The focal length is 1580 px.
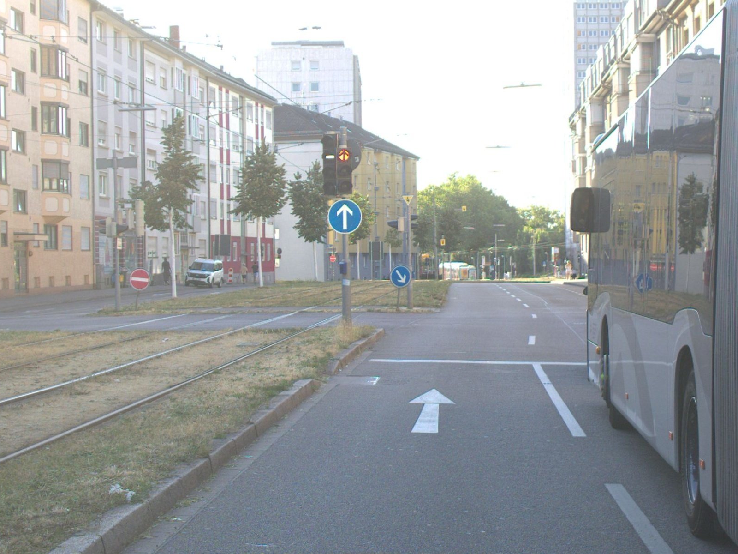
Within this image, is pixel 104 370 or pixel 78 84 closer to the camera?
pixel 104 370

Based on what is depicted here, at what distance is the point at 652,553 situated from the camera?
8335 mm

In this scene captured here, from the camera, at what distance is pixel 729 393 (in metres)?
7.67

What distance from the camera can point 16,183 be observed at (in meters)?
67.8

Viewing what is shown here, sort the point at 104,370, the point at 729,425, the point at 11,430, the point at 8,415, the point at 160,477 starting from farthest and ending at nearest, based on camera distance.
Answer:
the point at 104,370
the point at 8,415
the point at 11,430
the point at 160,477
the point at 729,425

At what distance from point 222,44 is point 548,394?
1264cm

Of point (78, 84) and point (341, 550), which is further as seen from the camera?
point (78, 84)

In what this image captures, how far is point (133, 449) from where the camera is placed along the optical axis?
37.6ft

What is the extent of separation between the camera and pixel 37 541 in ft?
25.0

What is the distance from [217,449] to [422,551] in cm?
310

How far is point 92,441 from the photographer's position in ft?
41.9

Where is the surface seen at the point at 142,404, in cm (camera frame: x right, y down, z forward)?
(-236, 132, 1649)

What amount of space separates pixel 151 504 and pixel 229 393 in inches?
320

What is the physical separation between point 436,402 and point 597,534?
821 centimetres

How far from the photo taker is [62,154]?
252 feet

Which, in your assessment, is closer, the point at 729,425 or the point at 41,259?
the point at 729,425

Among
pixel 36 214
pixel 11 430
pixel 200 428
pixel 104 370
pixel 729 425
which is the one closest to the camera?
pixel 729 425

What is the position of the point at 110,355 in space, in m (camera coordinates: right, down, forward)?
(-4.08, 1.23, 24.99)

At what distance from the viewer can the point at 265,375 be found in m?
20.0

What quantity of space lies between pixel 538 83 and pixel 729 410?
55.6 meters

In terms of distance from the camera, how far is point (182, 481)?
988 cm

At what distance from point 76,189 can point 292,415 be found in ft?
209

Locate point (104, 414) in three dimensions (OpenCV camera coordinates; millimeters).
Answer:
(-2586, 1340, 15442)
